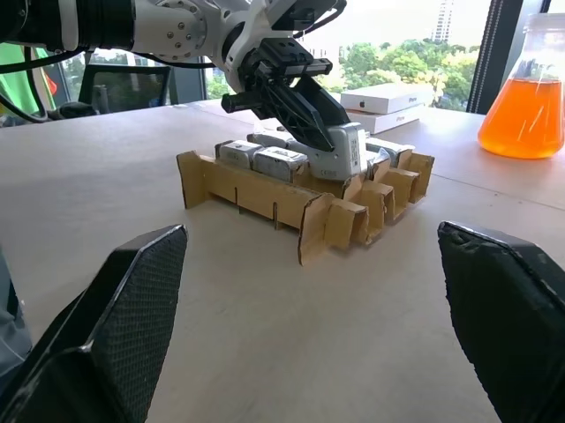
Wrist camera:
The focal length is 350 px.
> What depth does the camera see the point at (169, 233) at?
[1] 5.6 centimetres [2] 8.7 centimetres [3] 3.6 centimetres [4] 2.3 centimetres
2
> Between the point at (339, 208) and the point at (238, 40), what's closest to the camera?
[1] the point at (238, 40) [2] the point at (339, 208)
2
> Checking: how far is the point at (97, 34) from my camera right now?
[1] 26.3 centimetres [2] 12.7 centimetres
1
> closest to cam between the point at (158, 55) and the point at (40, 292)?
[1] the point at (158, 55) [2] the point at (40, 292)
2
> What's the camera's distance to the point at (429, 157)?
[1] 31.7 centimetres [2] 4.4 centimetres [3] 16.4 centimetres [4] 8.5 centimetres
1
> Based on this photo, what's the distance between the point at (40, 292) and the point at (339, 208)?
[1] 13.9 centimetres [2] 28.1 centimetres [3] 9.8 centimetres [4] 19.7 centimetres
4
